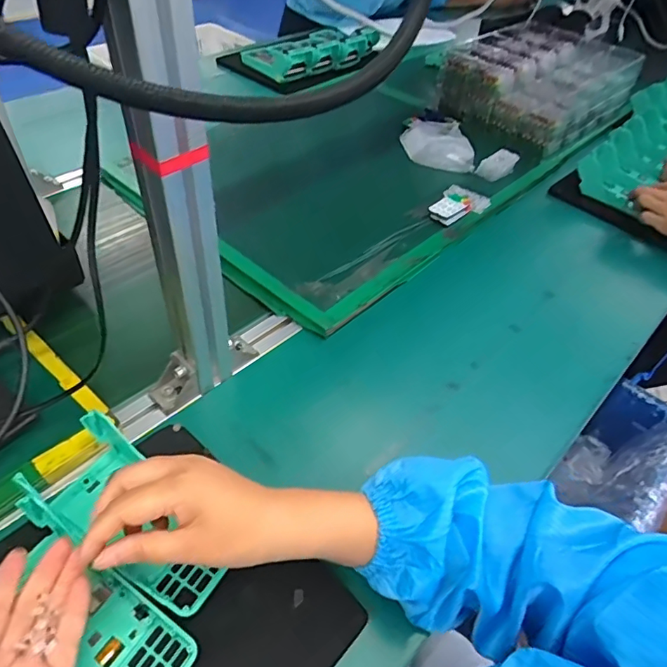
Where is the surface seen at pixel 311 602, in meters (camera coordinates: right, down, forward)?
(-0.017, 0.208, 0.395)

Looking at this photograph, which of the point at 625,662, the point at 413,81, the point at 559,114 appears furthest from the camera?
the point at 413,81

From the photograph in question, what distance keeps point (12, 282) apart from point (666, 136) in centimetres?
120.1

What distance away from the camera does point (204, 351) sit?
1.606ft

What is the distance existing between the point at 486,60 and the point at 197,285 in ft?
2.545

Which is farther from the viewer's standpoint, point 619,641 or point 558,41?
point 558,41

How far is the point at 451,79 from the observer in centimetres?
95.0

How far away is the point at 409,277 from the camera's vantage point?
0.662 m

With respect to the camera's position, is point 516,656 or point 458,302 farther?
point 458,302

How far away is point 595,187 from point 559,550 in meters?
0.678

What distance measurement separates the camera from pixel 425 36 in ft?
4.724

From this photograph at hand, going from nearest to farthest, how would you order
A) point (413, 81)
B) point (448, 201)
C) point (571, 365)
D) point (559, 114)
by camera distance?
1. point (571, 365)
2. point (448, 201)
3. point (559, 114)
4. point (413, 81)

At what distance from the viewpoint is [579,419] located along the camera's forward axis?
0.650 meters

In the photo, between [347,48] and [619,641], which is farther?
[347,48]

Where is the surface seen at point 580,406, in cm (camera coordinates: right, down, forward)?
(30.9, 9.1, 63.7)

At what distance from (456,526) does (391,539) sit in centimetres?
5.0

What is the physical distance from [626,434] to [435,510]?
1.995 ft

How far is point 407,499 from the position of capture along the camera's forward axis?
1.199 feet

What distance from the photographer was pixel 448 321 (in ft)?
2.256

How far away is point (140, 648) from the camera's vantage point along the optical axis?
0.360 m

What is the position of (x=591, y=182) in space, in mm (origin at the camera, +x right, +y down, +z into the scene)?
(419, -246, 827)

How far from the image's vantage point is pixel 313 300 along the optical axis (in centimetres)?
61.2

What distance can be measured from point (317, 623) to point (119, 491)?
18.1 cm
